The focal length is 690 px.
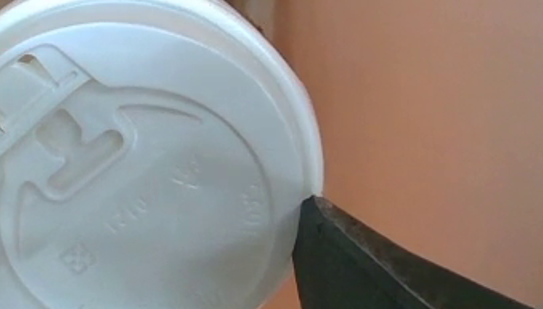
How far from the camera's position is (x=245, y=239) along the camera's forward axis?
0.454 feet

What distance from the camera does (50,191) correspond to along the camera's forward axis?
12.9cm

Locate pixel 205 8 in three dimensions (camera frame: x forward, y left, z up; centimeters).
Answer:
(12.4, 1.2, 2.6)

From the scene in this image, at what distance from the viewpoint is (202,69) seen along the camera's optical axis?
123 mm

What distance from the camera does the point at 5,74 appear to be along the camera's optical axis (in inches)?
4.62

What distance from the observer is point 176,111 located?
0.127 metres

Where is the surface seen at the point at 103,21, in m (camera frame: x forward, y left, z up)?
(0.117, 0.029, 0.023)

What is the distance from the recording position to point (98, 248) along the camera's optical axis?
0.443 feet

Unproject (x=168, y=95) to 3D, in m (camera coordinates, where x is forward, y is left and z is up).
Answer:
(0.125, 0.019, 0.011)

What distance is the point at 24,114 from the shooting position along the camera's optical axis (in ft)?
0.400

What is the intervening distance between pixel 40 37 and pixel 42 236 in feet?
0.132

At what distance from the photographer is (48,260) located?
13.3 centimetres

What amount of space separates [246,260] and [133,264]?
0.023m

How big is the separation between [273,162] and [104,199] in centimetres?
3.3

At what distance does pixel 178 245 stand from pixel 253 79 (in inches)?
1.47

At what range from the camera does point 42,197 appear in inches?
5.09
